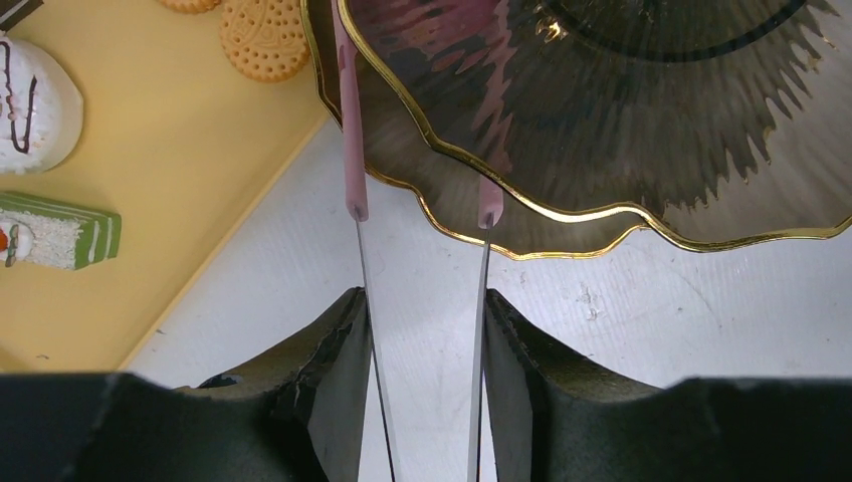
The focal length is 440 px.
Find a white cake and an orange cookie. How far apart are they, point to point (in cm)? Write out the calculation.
White cake: at (39, 94), depth ≈ 21.2 cm
Orange cookie: at (261, 32), depth ≈ 22.4 cm
Difference in the image plane ≈ 11.1 cm
Depth difference = 22.4 - 21.2 = 1.2 cm
Total distance = √(difference in the image plane² + depth difference²) = √(11.1² + 1.2²) = 11.2 cm
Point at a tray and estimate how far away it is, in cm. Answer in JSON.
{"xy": [196, 133], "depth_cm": 24.4}
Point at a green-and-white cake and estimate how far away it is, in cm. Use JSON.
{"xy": [60, 235], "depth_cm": 21.9}
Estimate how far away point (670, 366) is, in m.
0.282
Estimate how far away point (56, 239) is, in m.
0.219
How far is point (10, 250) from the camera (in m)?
0.211
